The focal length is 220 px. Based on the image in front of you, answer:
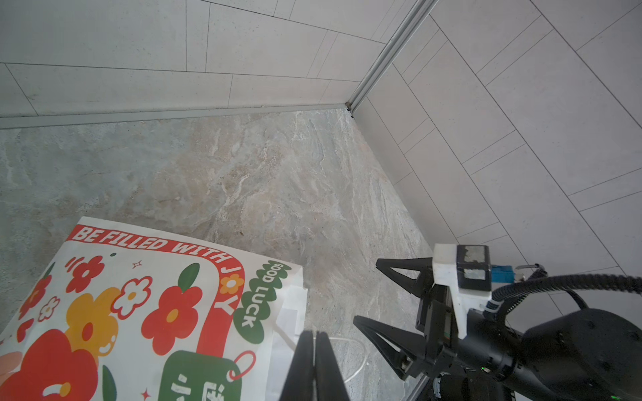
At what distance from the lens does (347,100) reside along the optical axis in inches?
31.77

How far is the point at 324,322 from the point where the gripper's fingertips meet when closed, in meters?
0.387

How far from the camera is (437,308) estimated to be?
253mm

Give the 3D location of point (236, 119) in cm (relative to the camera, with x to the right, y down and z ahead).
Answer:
(-18.0, -21.4, 54.5)

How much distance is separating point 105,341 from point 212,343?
79mm

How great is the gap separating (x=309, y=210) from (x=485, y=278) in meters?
0.365

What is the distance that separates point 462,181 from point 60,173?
87.4 centimetres

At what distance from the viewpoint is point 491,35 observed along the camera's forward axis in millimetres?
516

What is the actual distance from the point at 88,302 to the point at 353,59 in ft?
2.421

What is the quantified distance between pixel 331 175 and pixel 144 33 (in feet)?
1.471

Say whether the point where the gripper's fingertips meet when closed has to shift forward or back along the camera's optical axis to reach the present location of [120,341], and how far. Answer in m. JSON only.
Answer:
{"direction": "forward", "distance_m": 0.073}

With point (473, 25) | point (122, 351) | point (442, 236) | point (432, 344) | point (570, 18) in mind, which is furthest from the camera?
point (442, 236)

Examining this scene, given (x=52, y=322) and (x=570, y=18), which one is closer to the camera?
(x=52, y=322)

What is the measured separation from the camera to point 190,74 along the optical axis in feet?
1.473

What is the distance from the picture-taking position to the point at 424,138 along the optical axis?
2.226 feet

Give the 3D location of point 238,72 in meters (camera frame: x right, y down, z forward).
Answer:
(-0.160, -0.295, 0.499)

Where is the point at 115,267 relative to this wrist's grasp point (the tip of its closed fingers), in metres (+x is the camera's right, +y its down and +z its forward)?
(-0.170, -0.007, 0.101)

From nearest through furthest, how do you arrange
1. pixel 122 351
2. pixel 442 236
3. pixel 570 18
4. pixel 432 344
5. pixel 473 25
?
pixel 122 351 < pixel 432 344 < pixel 570 18 < pixel 473 25 < pixel 442 236

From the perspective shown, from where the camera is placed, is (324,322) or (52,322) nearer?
(52,322)

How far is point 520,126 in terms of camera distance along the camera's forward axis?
1.716 feet

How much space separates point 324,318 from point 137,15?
1.862 feet

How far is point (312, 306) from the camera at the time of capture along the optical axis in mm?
450

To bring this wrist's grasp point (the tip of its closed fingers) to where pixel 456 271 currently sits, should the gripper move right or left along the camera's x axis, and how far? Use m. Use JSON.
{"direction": "right", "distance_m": 0.158}

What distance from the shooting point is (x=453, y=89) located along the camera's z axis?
0.594 meters

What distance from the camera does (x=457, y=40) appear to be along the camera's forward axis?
0.561 meters

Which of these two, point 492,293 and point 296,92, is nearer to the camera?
point 492,293

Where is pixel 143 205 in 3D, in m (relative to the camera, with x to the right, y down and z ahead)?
(-0.285, -0.012, 0.383)
